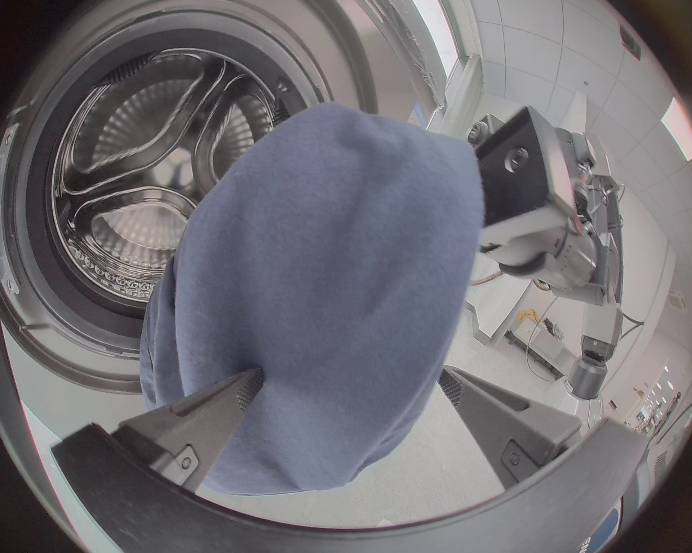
**How far is point (458, 345) from me, looking through this camera?**
about 119.9 cm

**how much behind point (399, 113) is point (487, 320)**
about 123.3 cm

**Guess how far point (182, 206) is from the lens.**
about 29.9 cm

**Between point (200, 171) and point (474, 345), which is further from where the shot was taken?**
point (474, 345)

**What's the depth of point (448, 431) in this frame?**
about 50.8 cm

